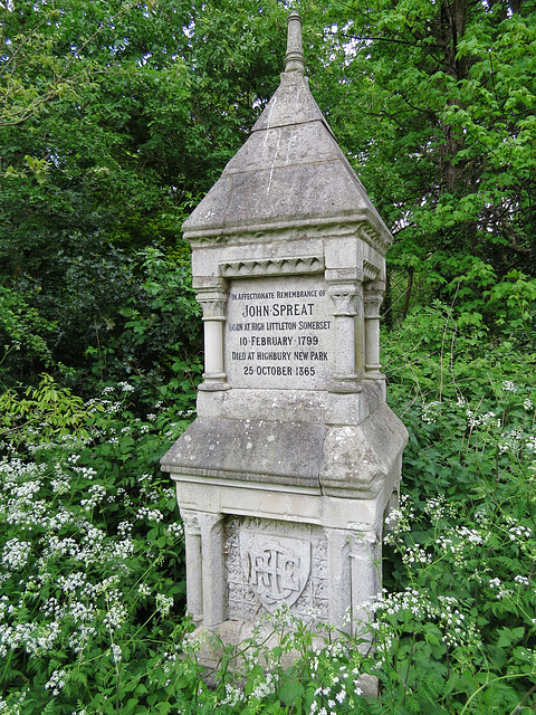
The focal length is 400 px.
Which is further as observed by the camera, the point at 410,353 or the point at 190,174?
the point at 190,174

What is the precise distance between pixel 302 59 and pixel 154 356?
3.94 meters

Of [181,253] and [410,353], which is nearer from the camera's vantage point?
[410,353]

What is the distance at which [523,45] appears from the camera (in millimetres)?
5047

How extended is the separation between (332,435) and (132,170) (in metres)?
6.95

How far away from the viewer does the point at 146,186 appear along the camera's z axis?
293 inches

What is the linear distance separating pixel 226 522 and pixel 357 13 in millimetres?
7847

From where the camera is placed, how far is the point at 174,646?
2.16m

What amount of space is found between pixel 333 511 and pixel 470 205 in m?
4.69

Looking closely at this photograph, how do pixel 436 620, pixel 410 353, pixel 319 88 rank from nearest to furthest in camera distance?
pixel 436 620
pixel 410 353
pixel 319 88

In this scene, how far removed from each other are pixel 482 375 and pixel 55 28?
7499 mm

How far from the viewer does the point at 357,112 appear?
820 centimetres

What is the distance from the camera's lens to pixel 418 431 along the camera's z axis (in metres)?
4.00

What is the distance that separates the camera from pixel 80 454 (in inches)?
165

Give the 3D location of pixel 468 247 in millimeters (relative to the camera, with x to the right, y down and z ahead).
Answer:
(3227, -1771, 6512)

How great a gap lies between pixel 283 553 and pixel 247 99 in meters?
9.15

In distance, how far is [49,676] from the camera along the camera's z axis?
2344 mm

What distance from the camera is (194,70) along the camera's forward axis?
7.69 metres

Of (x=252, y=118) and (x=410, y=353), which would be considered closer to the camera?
(x=410, y=353)

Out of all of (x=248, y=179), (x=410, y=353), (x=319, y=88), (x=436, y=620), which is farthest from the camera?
(x=319, y=88)

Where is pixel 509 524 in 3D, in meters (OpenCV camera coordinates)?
(1.60, 1.10, 2.67)

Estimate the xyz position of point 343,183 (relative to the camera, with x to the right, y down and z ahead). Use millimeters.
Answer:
(453, -1043, 2430)

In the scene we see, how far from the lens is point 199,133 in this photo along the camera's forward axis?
24.8 ft
